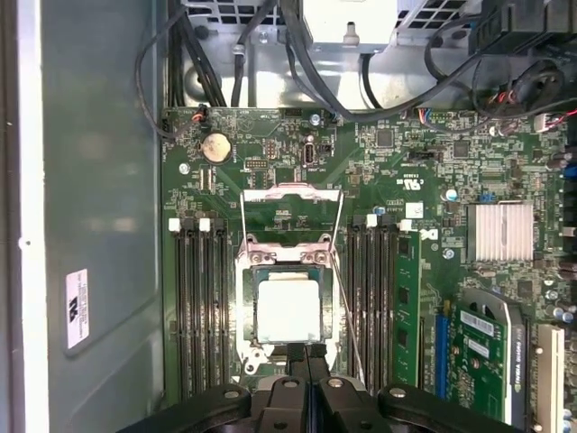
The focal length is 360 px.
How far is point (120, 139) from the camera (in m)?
0.193
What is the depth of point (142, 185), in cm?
22.7
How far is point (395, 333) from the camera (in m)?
0.257
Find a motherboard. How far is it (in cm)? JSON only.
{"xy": [393, 243], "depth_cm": 25.9}
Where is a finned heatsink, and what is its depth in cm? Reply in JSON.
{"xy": [499, 236], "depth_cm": 26.0}
